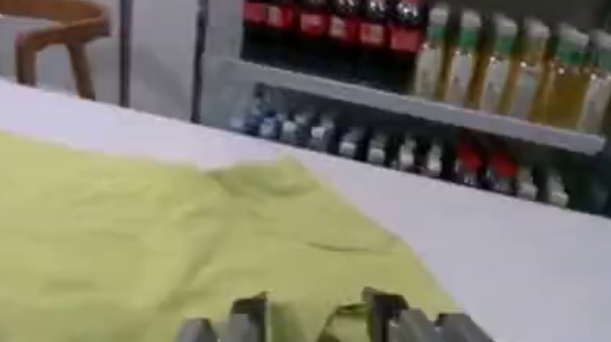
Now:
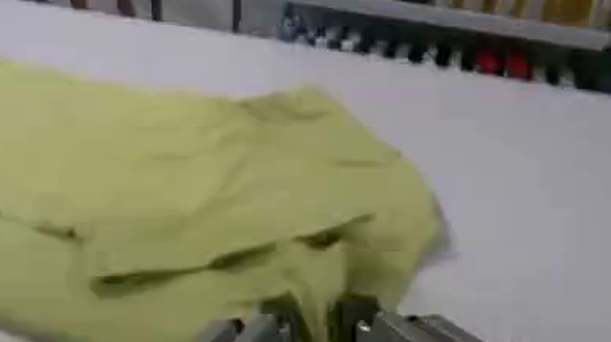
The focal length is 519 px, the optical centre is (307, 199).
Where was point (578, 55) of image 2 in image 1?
[568, 156]
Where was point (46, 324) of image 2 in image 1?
out of view
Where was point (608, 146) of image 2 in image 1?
out of view
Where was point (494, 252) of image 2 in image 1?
out of view
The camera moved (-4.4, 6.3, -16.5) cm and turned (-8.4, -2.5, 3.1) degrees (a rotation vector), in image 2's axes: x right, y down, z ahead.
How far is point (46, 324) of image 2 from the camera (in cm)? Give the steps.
Match in image 1: out of view, so can't triangulate
Estimated depth ≈ 25.8 cm
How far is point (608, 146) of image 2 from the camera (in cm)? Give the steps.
Match in image 1: out of view, so can't triangulate
Estimated depth ≈ 50.1 cm
